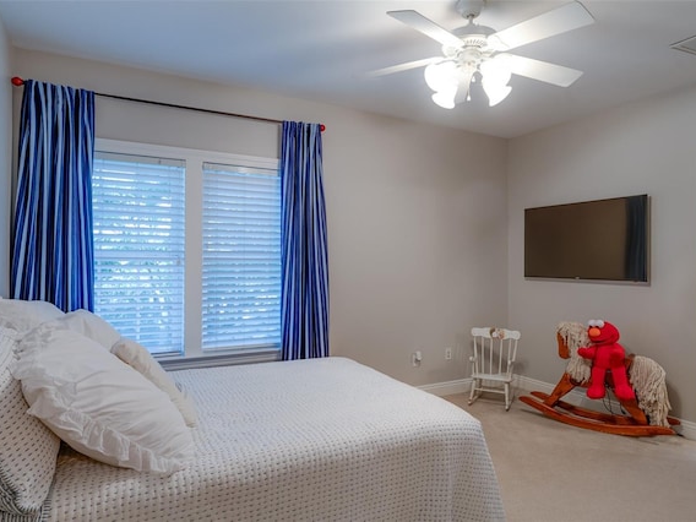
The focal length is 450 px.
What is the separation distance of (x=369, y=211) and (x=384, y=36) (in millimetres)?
1638

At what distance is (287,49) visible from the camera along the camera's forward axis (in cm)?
282

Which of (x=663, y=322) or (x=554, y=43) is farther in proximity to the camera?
(x=663, y=322)

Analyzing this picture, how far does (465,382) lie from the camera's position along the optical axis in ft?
14.7

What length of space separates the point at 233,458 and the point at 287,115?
2.82 metres

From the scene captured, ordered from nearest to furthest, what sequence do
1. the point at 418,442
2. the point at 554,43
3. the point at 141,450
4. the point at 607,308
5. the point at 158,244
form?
the point at 141,450 < the point at 418,442 < the point at 554,43 < the point at 158,244 < the point at 607,308

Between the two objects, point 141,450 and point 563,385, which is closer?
point 141,450

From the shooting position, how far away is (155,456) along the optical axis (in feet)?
4.52

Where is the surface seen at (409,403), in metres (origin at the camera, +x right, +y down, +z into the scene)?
(0.28, 0.64, 2.02)

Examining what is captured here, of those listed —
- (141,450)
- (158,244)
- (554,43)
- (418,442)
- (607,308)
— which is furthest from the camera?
(607,308)

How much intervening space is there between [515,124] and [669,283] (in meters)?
1.91

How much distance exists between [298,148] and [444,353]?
2.36 meters

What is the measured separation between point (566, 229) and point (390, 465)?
10.6ft

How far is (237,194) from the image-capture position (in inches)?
136

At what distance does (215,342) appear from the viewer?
3.39 m

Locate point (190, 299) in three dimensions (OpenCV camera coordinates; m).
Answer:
(-1.14, 0.28, 3.28)

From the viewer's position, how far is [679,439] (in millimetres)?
3259

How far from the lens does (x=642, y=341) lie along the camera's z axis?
142 inches

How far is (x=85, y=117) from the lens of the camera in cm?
291

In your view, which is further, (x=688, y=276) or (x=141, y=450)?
(x=688, y=276)

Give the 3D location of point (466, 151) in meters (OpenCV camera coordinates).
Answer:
(1.19, -1.10, 4.52)

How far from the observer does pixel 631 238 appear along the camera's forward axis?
3602mm

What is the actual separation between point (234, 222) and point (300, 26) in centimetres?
149
